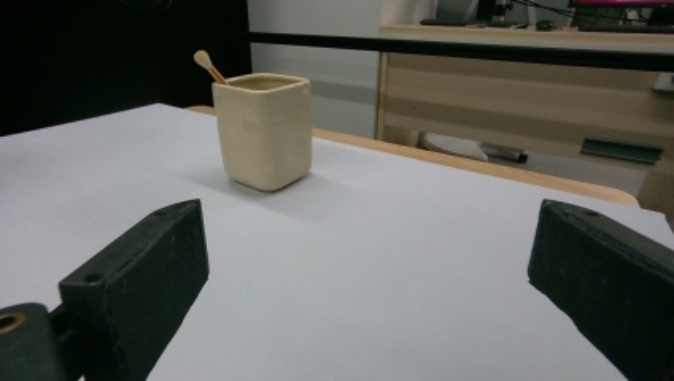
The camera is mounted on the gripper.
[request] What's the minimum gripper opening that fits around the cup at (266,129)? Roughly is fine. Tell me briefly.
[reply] Approximately 0.09 m.
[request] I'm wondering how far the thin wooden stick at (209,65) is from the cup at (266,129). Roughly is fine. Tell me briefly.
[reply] Just about 0.08 m.
